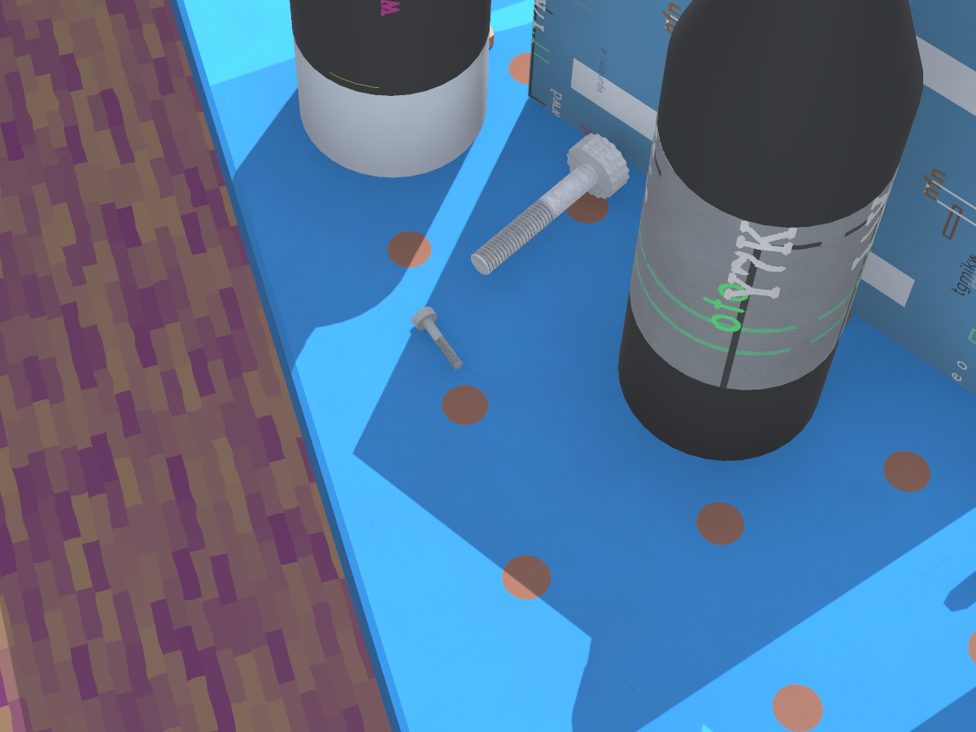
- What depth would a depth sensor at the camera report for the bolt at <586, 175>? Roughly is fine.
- Depth: 591 millimetres.
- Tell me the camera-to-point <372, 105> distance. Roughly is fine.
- 575 millimetres or so.
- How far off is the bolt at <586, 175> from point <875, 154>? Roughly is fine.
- I'd say 161 millimetres.
